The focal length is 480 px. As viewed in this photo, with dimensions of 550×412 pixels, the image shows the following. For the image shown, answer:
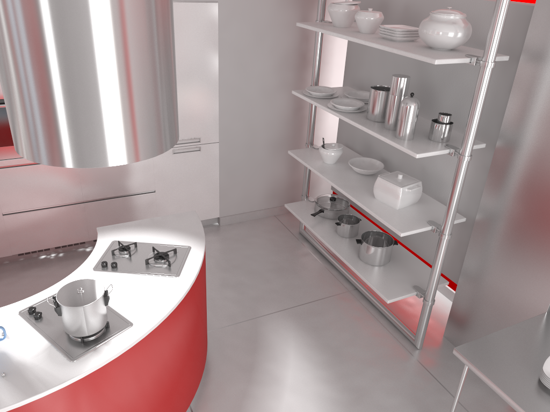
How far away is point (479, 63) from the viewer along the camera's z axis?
2.50 meters

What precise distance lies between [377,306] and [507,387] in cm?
150

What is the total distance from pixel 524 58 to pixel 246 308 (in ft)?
8.00

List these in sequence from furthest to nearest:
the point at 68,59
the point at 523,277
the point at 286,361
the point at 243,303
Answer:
the point at 243,303 → the point at 286,361 → the point at 523,277 → the point at 68,59

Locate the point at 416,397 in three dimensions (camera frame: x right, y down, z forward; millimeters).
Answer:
(870, 1180, 2928)

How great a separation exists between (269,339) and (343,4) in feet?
7.81

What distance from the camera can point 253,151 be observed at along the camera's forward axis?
177 inches

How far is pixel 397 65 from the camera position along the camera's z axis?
3.49 m

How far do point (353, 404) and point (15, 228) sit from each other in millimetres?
2910

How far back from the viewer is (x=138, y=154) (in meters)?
1.78

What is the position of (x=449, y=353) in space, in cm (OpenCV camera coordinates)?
(120, 102, 328)

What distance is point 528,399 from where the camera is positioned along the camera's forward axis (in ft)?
6.88

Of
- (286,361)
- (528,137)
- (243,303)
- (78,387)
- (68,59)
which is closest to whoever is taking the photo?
(68,59)

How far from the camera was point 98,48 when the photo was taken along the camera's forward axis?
5.08 ft

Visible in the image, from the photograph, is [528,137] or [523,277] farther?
[523,277]

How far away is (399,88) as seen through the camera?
113 inches

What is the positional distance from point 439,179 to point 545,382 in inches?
59.7

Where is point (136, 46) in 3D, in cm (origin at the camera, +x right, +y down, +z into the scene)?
(-47, -54, 162)

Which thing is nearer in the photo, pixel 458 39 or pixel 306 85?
pixel 458 39

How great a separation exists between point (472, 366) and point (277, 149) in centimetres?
283

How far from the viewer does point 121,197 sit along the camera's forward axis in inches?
162

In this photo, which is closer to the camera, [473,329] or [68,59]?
[68,59]

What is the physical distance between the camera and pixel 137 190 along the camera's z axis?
13.6 feet
